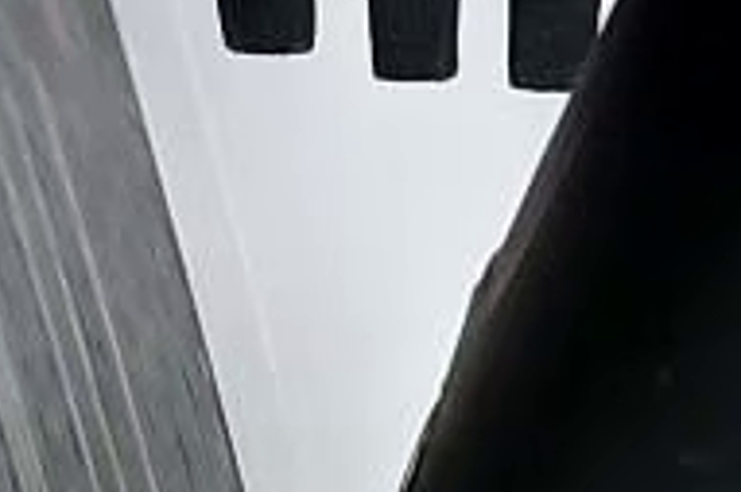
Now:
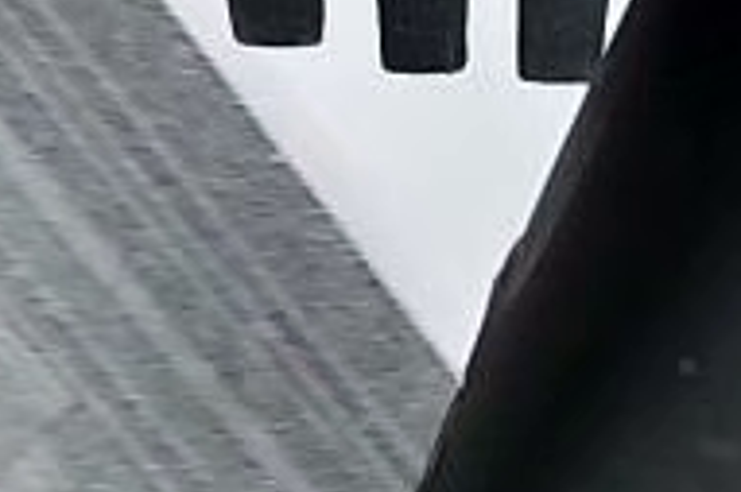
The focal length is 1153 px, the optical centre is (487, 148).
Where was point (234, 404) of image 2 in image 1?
out of view
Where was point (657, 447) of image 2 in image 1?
on the gripper
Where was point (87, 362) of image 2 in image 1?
out of view
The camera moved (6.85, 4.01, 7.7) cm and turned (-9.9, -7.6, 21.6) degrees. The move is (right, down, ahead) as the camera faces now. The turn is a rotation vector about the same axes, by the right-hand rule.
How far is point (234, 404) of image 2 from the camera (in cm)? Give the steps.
Match in image 1: out of view, so can't triangulate
Depth by eye ≈ 57.2 cm
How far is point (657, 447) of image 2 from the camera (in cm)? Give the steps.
Match in image 1: it moves with the camera, so can't triangulate
Depth by eye ≈ 5.5 cm
